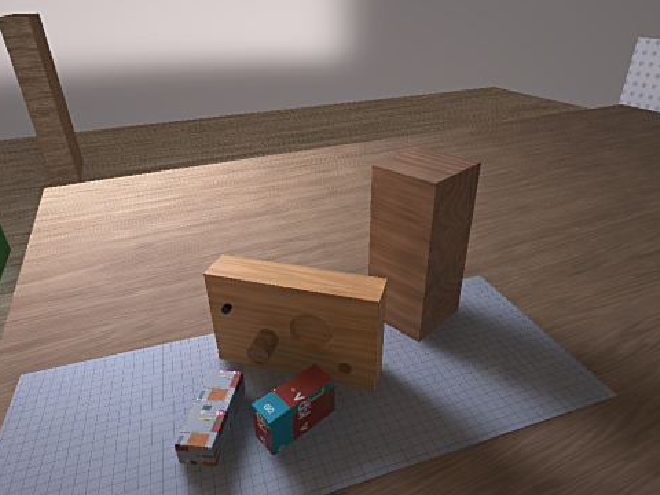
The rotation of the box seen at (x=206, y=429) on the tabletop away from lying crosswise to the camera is 83 degrees.
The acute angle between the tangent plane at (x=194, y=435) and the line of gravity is 90 degrees.
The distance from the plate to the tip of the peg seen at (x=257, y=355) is 0.03 metres.
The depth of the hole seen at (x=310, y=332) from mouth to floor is 0.01 metres.
